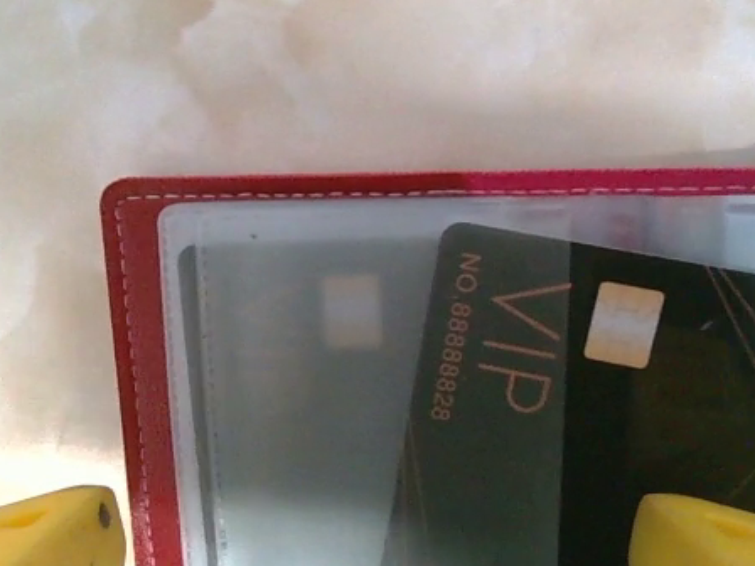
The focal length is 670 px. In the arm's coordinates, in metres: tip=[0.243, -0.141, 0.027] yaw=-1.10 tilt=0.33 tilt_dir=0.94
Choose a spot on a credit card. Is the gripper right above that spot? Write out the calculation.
Credit card: at (686, 361)
Going straight down, the gripper lands at: (387, 490)
Error right in the image ≈ 0.041 m
Error up in the image ≈ 0.024 m
Image right, in the arm's axes = (cos(yaw), sin(yaw)) = (cos(-1.10), sin(-1.10)) = (0.454, -0.891)
Image up, in the arm's axes = (-sin(yaw), cos(yaw)) = (0.891, 0.454)
Move = error right * image right + error up * image up = 0.041 * (0.454, -0.891) + 0.024 * (0.891, 0.454) = (0.040, -0.026) m
Target = tip + move = (0.243, -0.141) + (0.040, -0.026) = (0.283, -0.167) m
Length of the move = sqrt(0.040^2 + (-0.026)^2) = 0.048 m
Lined up (within 0.02 m)? 0.048 >= 0.02, so no
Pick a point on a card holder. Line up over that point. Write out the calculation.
Card holder: at (128, 378)
Going straight down, the gripper lands at: (387, 490)
Error right in the image ≈ -0.046 m
Error up in the image ≈ 0.014 m
Image right, in the arm's axes = (cos(yaw), sin(yaw)) = (cos(-1.10), sin(-1.10)) = (0.454, -0.891)
Image up, in the arm's axes = (-sin(yaw), cos(yaw)) = (0.891, 0.454)
Move = error right * image right + error up * image up = -0.046 * (0.454, -0.891) + 0.014 * (0.891, 0.454) = (-0.008, 0.047) m
Target = tip + move = (0.243, -0.141) + (-0.008, 0.047) = (0.235, -0.094) m
Length of the move = sqrt((-0.008)^2 + 0.047^2) = 0.048 m
Already lined up (within 0.02 m)? 0.048 >= 0.02, so no
